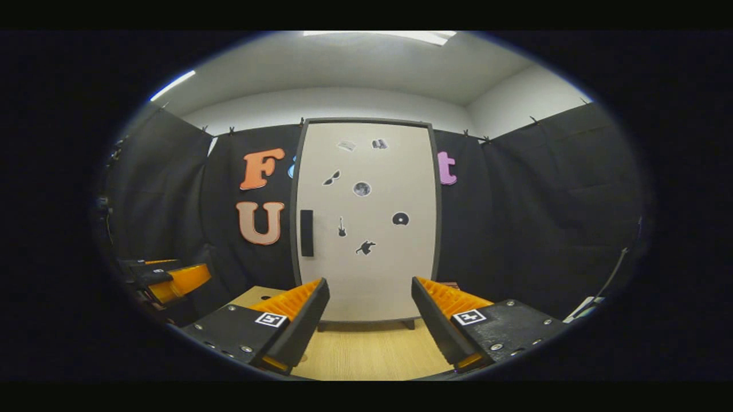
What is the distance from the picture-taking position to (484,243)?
116.9cm

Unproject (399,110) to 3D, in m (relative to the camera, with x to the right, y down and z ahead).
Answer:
(0.386, -1.386, 1.886)

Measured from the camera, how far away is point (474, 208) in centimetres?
127.9

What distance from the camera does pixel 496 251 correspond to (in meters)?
1.055

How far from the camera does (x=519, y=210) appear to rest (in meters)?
0.905

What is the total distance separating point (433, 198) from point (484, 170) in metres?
1.116

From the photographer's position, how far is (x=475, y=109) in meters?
1.637

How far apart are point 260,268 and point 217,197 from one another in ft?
2.107

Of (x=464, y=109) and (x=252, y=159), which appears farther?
(x=464, y=109)

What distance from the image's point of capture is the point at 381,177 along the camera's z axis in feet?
1.482

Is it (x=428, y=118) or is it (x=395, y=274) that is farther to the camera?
(x=428, y=118)

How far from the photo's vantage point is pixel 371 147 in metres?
0.454

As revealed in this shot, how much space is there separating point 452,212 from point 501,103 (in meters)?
1.536

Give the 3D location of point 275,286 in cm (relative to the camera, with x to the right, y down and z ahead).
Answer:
(-57.8, 54.5, 95.2)

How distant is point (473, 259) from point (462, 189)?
2.106 feet

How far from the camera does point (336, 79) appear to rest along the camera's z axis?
155.5cm

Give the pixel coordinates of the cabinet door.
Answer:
(366,223)
